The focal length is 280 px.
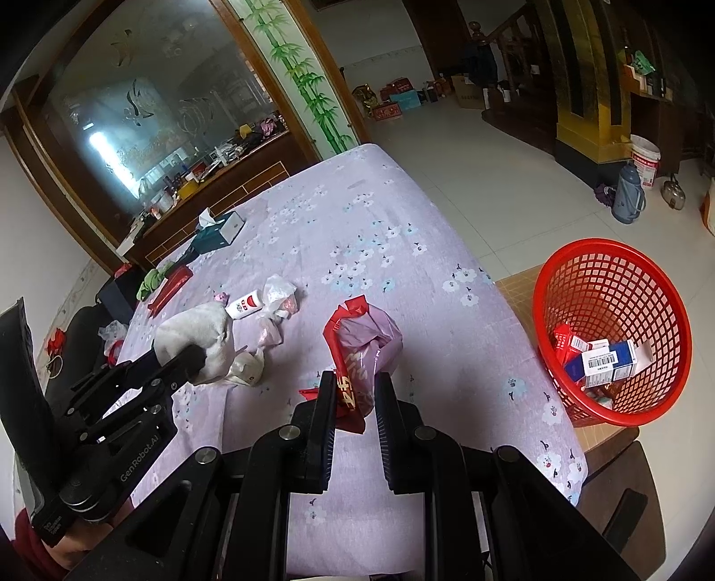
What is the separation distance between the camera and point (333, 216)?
0.506 meters

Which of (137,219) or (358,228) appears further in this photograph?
(137,219)

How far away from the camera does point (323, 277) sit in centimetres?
40.2

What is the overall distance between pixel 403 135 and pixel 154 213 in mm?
2684

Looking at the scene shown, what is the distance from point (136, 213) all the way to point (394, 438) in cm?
186.0

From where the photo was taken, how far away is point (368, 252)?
39.5cm

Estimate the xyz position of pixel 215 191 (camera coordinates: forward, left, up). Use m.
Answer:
(1.062, 0.628, 0.534)

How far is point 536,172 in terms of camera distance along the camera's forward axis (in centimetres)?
147.7

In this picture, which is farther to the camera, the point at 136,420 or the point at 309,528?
the point at 309,528

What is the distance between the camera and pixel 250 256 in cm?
54.4

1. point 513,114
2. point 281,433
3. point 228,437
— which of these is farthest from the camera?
point 513,114

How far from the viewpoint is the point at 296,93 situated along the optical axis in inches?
37.33

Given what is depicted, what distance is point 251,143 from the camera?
98.0 cm

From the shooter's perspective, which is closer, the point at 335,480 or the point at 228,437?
the point at 335,480

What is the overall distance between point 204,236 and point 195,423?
50.0 cm

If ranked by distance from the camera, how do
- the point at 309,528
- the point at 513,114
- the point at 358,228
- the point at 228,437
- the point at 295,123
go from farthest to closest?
1. the point at 513,114
2. the point at 295,123
3. the point at 358,228
4. the point at 228,437
5. the point at 309,528

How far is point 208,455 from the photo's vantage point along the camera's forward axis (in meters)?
0.063

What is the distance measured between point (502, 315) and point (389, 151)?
9.004ft

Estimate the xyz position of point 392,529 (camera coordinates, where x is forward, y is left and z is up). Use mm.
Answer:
(169, -32, -182)

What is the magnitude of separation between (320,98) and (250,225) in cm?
82.8

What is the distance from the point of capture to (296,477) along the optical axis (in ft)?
0.208

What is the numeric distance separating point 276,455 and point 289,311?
1.037ft

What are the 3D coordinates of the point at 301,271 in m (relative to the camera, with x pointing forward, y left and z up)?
(0.434, 0.082, 0.059)
